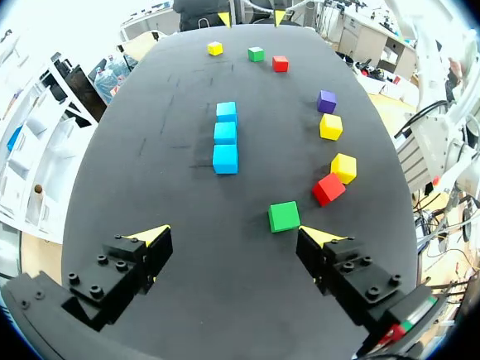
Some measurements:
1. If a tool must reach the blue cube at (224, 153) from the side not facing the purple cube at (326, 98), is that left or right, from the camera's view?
Left.
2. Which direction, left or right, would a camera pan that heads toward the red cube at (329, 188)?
Right.
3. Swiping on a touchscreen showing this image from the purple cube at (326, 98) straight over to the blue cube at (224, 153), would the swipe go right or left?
Left.
